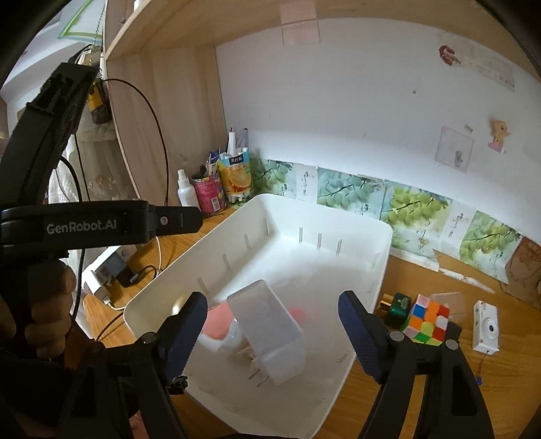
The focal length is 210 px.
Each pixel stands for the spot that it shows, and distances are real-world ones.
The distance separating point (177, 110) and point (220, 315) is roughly 43 cm.
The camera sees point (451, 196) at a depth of 29 cm.
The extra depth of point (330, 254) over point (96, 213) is 30 cm.
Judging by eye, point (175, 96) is 35 cm from the camera.
